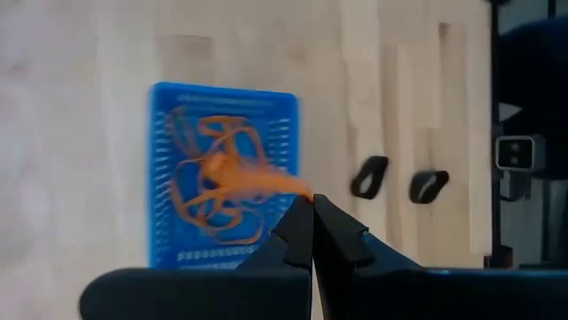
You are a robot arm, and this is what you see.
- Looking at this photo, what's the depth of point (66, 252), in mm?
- 237 mm.
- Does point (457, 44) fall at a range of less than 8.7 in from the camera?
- Nope.
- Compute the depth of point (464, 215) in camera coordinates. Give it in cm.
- Roughly 38.6 cm from the viewpoint.
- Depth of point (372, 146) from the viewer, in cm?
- Close to 33.3 cm.
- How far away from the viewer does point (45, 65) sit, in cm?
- Its depth is about 22.8 cm.
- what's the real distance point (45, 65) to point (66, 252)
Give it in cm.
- roughly 15.3 cm
